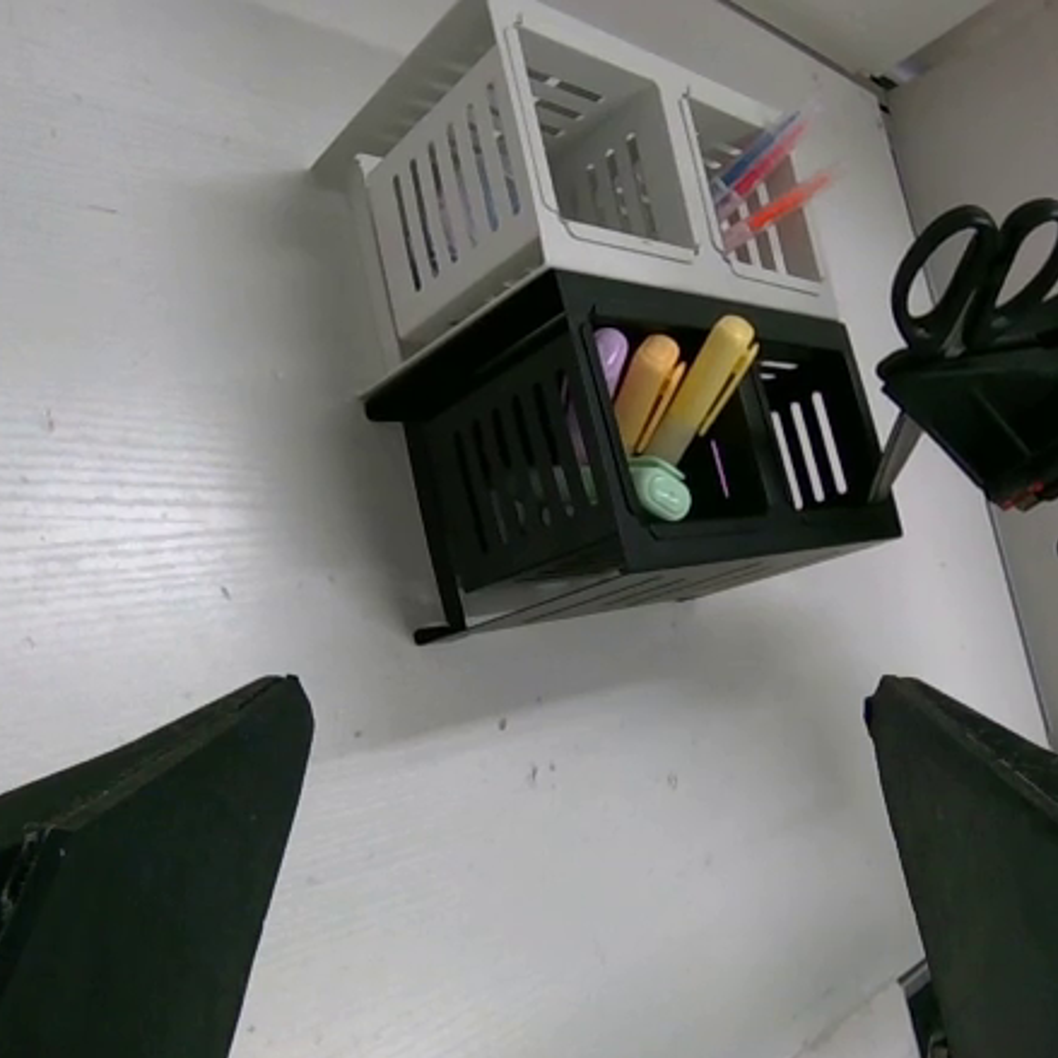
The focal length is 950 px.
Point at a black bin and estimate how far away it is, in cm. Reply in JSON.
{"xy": [526, 492], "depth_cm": 35.0}
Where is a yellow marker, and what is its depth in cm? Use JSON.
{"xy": [729, 350], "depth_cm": 34.8}
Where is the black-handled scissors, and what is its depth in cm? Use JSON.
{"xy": [970, 319], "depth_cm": 34.4}
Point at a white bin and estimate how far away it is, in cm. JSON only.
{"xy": [606, 179], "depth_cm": 40.5}
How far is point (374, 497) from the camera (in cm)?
39.7
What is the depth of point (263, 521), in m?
0.361
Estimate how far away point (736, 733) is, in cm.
52.7
